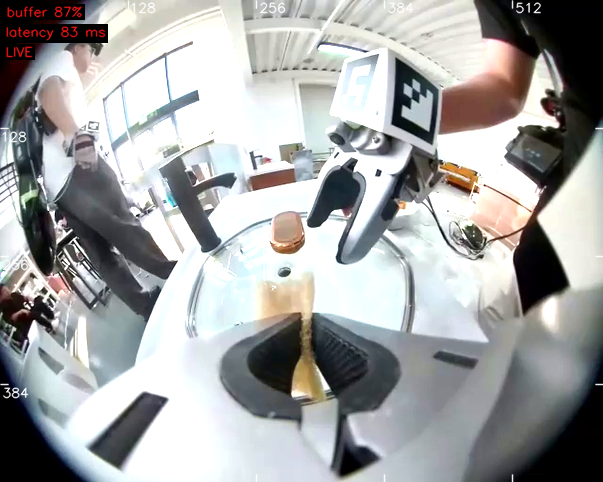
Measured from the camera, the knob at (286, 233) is 0.14 meters away.
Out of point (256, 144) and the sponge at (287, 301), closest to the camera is the sponge at (287, 301).
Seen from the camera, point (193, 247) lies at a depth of 0.26 meters.
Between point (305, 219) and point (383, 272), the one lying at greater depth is point (305, 219).
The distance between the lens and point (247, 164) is 1.34 meters.
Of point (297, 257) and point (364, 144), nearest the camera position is point (364, 144).
